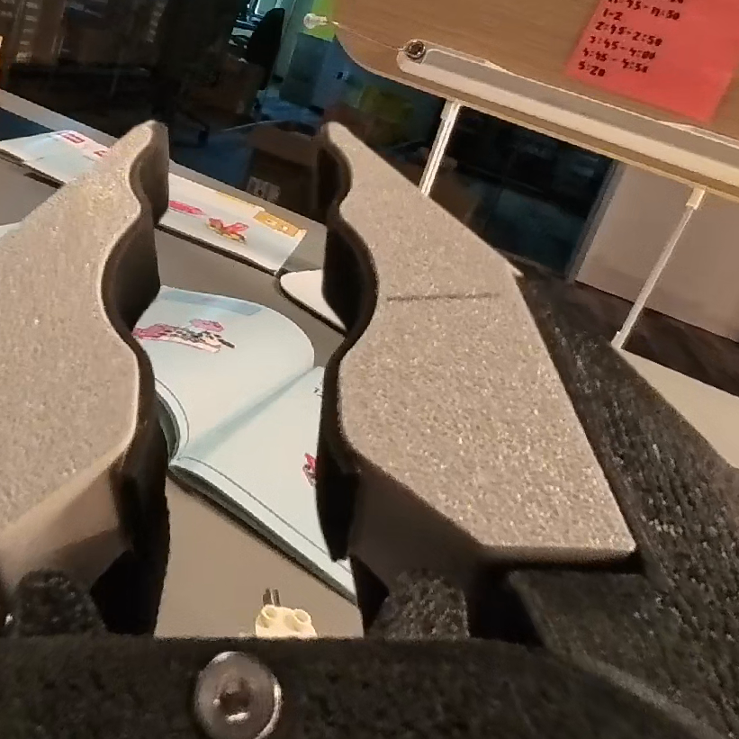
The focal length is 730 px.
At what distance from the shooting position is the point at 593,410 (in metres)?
0.084

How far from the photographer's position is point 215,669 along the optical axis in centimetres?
5.8

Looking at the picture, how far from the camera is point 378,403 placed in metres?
0.081

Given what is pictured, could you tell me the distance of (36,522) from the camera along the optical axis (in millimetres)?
66

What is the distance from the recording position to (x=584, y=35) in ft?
1.339

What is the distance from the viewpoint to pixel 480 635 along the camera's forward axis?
0.252 ft

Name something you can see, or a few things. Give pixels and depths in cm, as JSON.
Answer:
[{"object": "open instruction booklet", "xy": [249, 389], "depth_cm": 30.9}]
